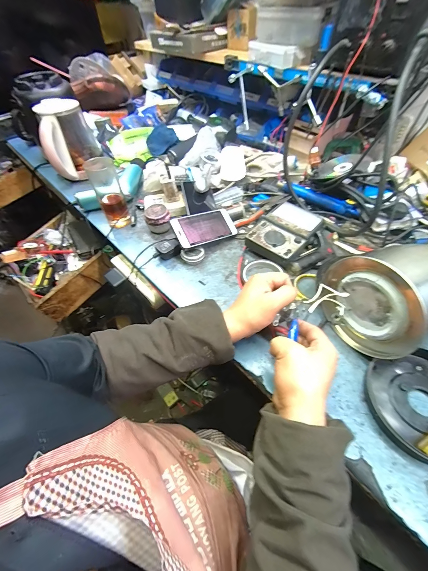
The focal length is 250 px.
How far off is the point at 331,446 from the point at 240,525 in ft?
0.61

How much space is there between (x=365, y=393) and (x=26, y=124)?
61.30 inches

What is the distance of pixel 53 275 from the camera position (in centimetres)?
77.4

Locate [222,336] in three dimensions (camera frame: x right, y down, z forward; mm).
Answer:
(12, 74, 364)

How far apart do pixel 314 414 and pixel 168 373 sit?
20.8cm

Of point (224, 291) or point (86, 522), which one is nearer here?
point (86, 522)

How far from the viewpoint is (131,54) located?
49.69 inches

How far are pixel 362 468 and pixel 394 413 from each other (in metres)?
0.09

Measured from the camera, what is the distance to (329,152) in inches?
29.85

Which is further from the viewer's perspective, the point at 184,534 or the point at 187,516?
the point at 187,516

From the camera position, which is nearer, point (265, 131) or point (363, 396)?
point (363, 396)

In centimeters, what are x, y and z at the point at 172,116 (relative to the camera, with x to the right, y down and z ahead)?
(-16.7, -67.8, 100.5)

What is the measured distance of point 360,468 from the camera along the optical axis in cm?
32.2

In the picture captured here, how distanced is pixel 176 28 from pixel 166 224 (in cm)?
64.5

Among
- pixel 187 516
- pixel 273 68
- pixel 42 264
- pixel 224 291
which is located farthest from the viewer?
pixel 42 264

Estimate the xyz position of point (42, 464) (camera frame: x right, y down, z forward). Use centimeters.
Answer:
(-13.0, 13.6, 19.1)

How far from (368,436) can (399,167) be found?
594mm

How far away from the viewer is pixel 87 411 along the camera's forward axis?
0.27 m

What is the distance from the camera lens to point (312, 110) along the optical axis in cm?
61.8

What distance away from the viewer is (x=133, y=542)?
0.19m

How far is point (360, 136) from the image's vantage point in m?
0.73

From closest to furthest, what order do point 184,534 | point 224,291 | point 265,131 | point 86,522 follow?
1. point 86,522
2. point 184,534
3. point 224,291
4. point 265,131

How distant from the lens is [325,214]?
2.152 feet
